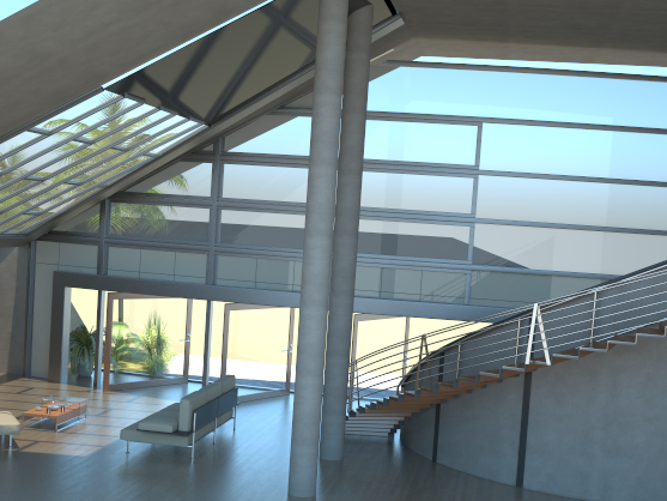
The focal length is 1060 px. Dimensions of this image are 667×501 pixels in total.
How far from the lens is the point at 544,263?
1986 centimetres

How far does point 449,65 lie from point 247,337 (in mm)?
6470

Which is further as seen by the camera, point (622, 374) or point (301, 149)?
point (301, 149)

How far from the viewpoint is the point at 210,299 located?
2050 cm

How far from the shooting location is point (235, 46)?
1508 cm

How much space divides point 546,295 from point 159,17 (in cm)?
1003

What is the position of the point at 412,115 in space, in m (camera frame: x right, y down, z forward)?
(1.47, -2.50, 19.93)

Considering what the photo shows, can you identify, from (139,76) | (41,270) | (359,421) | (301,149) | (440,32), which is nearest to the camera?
(139,76)

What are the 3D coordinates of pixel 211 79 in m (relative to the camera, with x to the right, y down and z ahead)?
(-1.85, -2.58, 16.25)

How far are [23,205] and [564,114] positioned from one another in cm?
997

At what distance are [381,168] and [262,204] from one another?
2389 millimetres

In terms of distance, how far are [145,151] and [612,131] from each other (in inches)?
336

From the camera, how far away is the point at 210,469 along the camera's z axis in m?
15.2

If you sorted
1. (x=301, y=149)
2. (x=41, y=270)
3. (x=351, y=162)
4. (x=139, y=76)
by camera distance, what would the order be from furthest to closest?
(x=41, y=270), (x=301, y=149), (x=351, y=162), (x=139, y=76)

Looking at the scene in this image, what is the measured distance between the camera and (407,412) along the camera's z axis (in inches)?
667

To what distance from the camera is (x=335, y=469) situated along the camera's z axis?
1568 cm

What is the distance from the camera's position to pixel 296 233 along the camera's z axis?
66.9ft

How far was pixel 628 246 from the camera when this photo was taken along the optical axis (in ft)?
65.1

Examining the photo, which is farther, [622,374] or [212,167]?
[212,167]

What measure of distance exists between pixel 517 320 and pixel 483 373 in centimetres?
94

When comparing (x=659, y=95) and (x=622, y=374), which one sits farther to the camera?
(x=659, y=95)

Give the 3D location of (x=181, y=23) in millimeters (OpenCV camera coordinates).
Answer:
(-1879, -2797, 13274)

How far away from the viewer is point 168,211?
21.0m
